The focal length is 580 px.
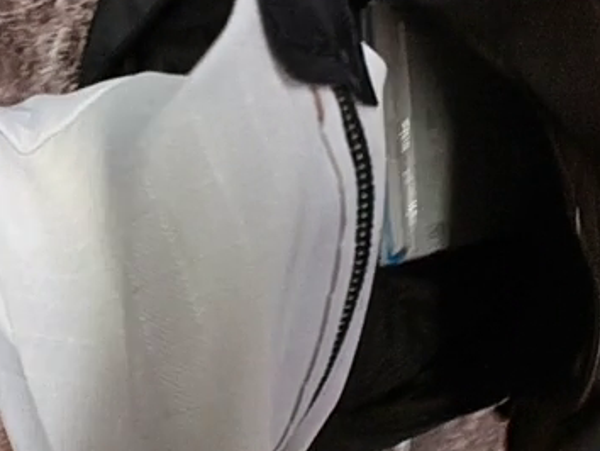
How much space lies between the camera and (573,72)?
0.137 m

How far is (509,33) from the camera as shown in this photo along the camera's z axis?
0.137 metres

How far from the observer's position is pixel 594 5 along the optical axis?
0.128m

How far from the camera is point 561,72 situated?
5.43 inches

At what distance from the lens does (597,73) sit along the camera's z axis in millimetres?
135

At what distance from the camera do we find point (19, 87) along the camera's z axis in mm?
248

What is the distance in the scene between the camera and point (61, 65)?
25.9 cm

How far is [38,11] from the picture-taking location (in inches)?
9.89
